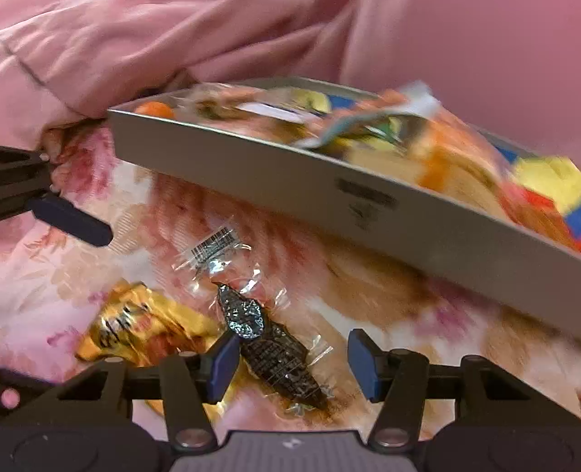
the point at (204, 338) depth estimate:
17 cm
depth at the pink quilt at (154, 33):
28 cm
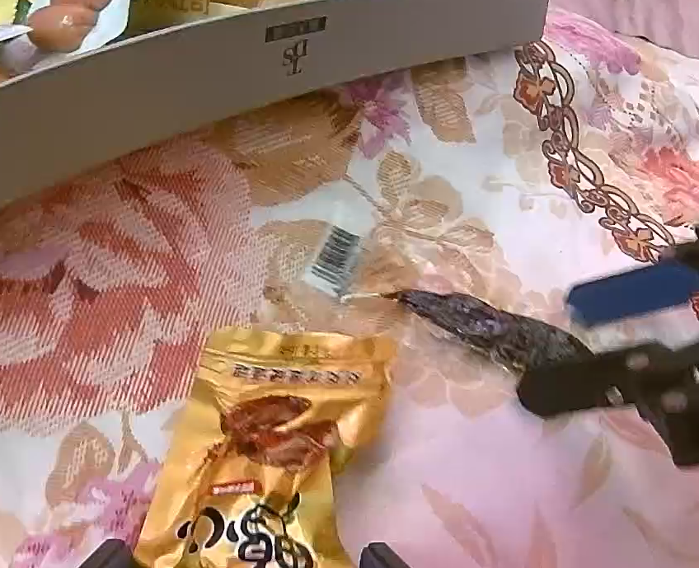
the point at (138, 153) depth estimate:
19 cm
depth at the gold snack packet at (263, 470):
15 cm
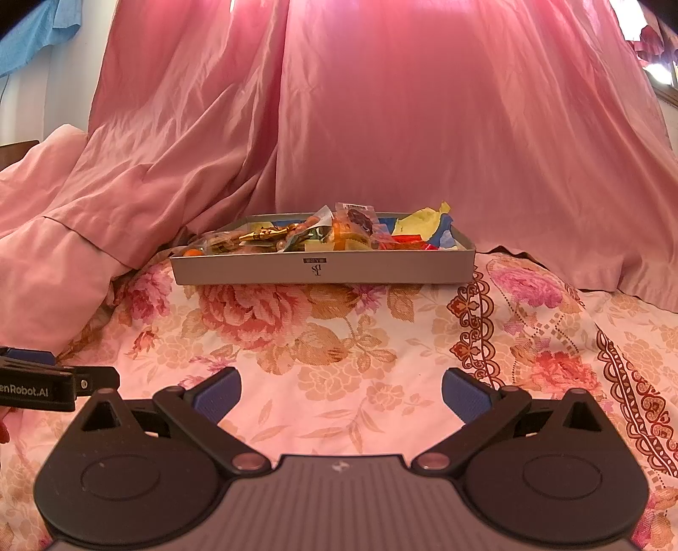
the point at (551, 424) depth estimate:
6 cm
depth at the shallow grey box at (322, 268):
32 cm
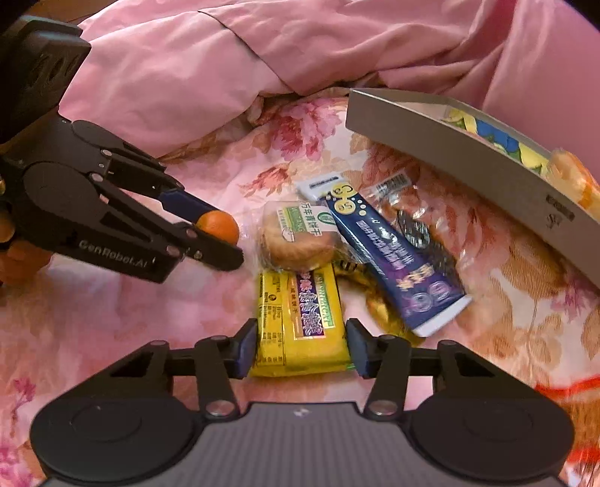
the dark blue tube-shaped pack at (390, 251) depth estimate:
18 cm
depth at the gold wrapper at (368, 288):
18 cm
